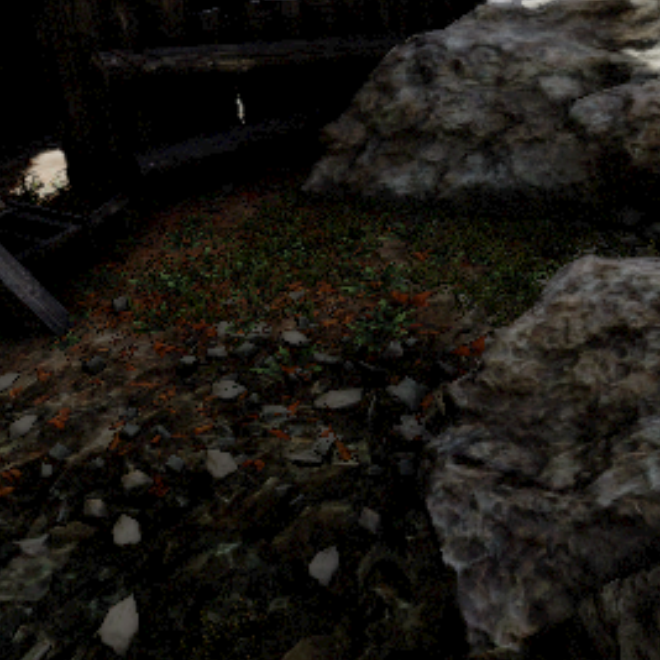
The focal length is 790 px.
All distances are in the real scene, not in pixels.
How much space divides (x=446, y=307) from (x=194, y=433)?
49.3 inches

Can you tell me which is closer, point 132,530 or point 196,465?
point 132,530

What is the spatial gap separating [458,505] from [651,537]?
41cm

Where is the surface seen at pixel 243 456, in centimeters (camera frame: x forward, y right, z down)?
(283, -29, 42)

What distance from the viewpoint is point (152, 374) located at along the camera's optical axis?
3402 millimetres

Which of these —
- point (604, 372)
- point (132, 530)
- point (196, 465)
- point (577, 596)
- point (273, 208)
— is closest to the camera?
point (577, 596)

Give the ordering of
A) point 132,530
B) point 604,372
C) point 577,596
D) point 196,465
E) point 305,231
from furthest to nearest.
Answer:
point 305,231
point 196,465
point 132,530
point 604,372
point 577,596

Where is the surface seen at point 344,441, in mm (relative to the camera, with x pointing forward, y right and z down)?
(2824, 61, 369)

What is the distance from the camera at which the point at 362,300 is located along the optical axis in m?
3.72

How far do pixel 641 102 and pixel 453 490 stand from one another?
3078 mm

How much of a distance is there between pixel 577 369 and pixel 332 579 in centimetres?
92

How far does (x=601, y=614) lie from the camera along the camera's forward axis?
153cm

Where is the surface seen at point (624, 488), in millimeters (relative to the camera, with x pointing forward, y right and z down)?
(1688, 623, 323)

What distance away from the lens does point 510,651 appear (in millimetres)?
1622

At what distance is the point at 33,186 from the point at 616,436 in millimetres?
5025

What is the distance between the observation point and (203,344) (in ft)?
11.6

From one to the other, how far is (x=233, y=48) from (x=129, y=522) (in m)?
3.80

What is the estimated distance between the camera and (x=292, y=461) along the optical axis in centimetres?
273

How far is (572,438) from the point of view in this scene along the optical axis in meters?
1.87

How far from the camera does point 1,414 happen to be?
10.9 ft

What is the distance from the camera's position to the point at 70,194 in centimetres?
545

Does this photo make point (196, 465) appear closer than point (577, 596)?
No
